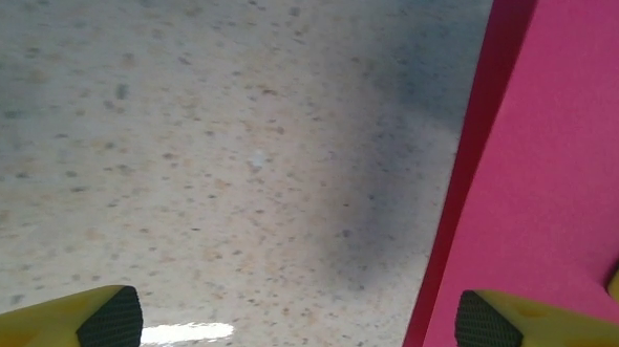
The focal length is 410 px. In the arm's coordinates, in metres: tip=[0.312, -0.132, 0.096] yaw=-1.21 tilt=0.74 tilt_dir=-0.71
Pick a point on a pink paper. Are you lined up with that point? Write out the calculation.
Pink paper: pixel (542, 230)
Where the gripper would land if it went straight down: (162, 219)
Gap right in the picture ~ 0.105 m
Gap up in the picture ~ -0.001 m
Picture right, in the arm's axes = (cos(yaw), sin(yaw)) = (cos(-1.21), sin(-1.21)) = (0.353, -0.936)
Picture up, in the arm's axes = (-sin(yaw), cos(yaw)) = (0.936, 0.353)
Move = gap right * picture right + gap up * picture up = 0.105 * (0.353, -0.936) + (-0.001) * (0.936, 0.353) = (0.036, -0.099) m
Goal = tip + move = (0.312, -0.132) + (0.036, -0.099) = (0.348, -0.231) m
Distance to move = sqrt(0.036**2 + (-0.099)**2) = 0.105 m
Lined up (within 0.02 m)? 0.105 >= 0.02, so no
